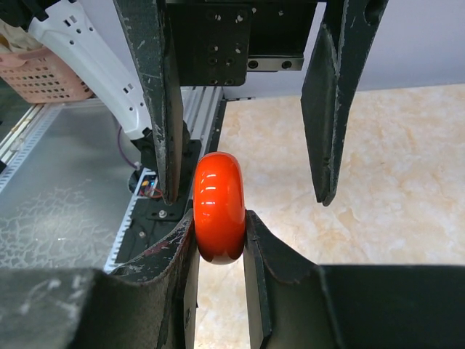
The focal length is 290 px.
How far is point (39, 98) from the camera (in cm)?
82.2
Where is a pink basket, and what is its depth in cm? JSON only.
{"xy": [42, 79], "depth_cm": 75.5}
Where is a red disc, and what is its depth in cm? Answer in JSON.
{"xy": [219, 189], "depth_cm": 10.7}
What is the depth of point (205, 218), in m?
0.105
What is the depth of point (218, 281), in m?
0.434
